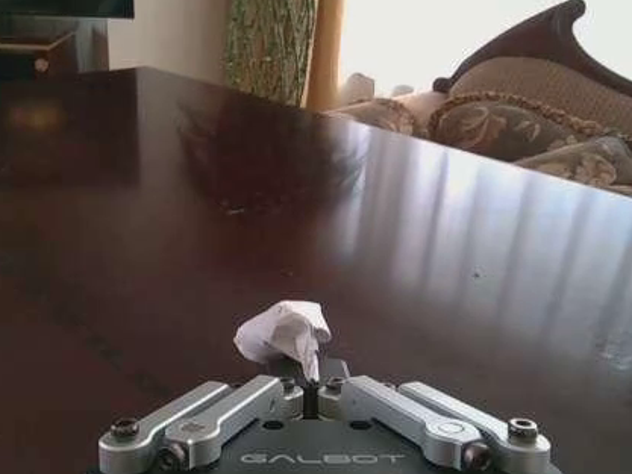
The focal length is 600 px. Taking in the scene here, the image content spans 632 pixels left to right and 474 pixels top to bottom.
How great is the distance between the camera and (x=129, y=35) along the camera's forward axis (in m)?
2.47

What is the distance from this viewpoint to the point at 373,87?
8.650 feet

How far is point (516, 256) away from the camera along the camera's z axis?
33.3cm

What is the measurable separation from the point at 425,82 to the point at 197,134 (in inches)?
82.73

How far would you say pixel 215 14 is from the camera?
109.14 inches

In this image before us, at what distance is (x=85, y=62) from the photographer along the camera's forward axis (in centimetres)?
236.0

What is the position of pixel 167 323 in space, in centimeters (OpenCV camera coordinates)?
(-6.5, 3.8, 25.6)

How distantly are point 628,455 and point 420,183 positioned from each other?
0.808ft

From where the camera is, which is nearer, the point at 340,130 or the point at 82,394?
the point at 82,394

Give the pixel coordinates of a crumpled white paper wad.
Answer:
(284,329)

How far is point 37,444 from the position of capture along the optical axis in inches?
7.45

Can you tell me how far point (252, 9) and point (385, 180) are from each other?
170.1 centimetres

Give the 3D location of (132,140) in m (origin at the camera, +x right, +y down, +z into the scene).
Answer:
(-0.149, -0.079, 0.472)

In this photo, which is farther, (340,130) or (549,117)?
(549,117)

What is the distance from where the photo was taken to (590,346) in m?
0.27

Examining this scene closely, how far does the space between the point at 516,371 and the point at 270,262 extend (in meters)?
0.13

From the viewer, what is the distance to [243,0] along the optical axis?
6.367ft
